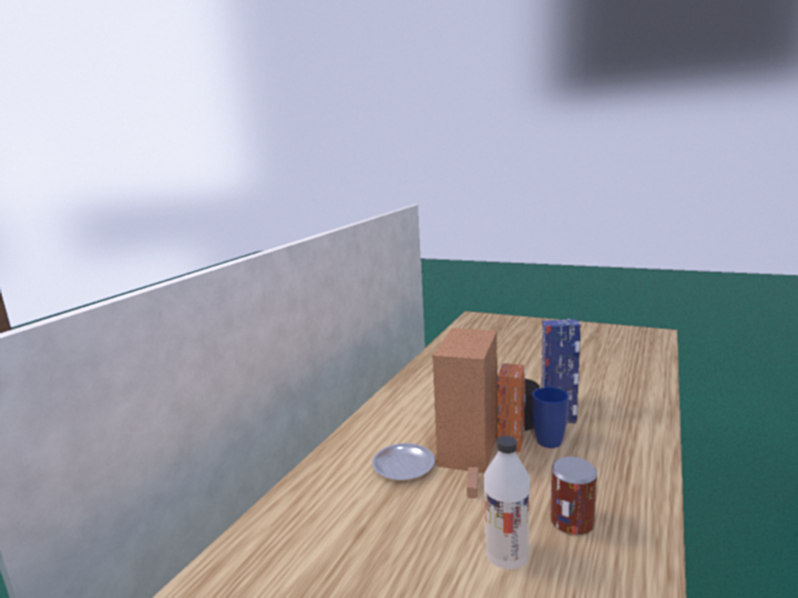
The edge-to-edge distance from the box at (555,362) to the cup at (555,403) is 3.8 centimetres.
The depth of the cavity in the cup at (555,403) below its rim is 11.2 centimetres.
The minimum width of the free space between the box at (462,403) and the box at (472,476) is 1.5 centimetres.
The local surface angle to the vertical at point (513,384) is 0°.
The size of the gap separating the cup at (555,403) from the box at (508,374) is 1.8 centimetres.
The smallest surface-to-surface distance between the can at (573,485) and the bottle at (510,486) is 6.9 centimetres.
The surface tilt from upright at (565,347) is 0°.
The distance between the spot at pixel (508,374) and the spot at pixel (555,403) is 11.6 centimetres.
